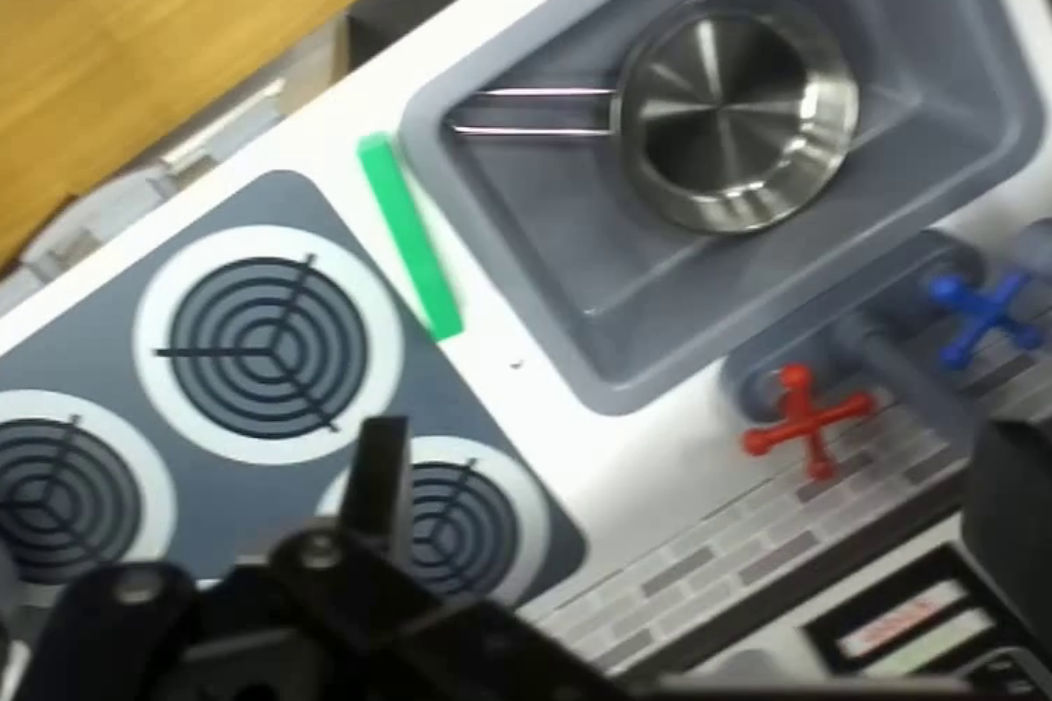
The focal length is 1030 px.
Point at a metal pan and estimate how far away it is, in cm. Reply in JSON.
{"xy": [729, 111], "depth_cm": 50.6}
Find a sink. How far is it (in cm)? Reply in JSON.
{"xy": [572, 283], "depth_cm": 53.3}
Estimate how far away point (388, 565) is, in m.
0.114
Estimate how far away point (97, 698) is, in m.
0.091
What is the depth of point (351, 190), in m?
0.438
